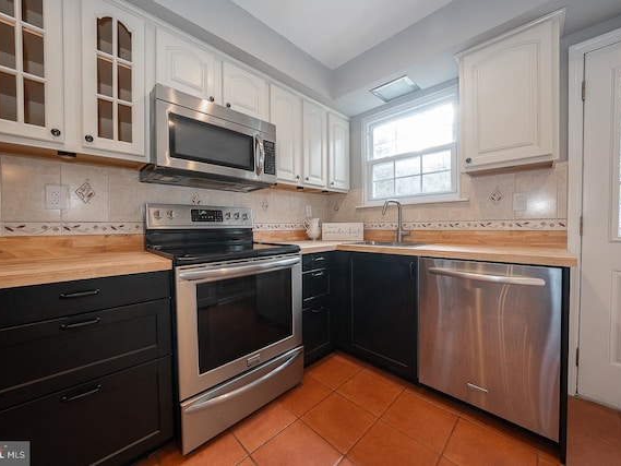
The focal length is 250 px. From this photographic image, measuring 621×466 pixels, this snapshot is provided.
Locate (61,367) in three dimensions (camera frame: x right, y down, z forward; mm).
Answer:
(-915, 493, 905)

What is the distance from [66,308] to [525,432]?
6.96 ft

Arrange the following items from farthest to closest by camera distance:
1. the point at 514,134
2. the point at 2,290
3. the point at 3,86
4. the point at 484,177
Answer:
the point at 484,177
the point at 514,134
the point at 3,86
the point at 2,290

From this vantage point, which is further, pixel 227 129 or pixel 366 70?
pixel 366 70

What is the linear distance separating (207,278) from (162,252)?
335 mm

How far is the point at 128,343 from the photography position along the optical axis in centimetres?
105

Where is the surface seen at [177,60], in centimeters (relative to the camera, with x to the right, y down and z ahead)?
(-80, -103, 149)

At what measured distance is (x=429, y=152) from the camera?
2.33 metres

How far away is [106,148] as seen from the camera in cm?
127

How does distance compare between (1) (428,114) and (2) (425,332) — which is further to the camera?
(1) (428,114)

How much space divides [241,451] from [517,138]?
2.27 metres

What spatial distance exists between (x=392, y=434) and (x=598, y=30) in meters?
2.56

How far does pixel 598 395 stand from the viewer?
157cm

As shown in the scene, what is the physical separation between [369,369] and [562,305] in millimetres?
1213

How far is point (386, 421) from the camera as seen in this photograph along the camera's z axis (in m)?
1.39

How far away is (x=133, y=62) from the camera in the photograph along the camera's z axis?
4.41ft

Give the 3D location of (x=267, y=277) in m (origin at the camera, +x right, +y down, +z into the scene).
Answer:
(-0.26, 0.27, 1.52)

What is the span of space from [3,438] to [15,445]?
0.16ft

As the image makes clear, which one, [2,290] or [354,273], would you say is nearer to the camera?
[2,290]

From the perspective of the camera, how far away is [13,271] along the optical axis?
0.87 m

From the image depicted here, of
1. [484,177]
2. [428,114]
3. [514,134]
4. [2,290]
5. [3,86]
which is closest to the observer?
[2,290]

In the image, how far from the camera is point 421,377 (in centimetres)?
160

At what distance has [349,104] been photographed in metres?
2.50
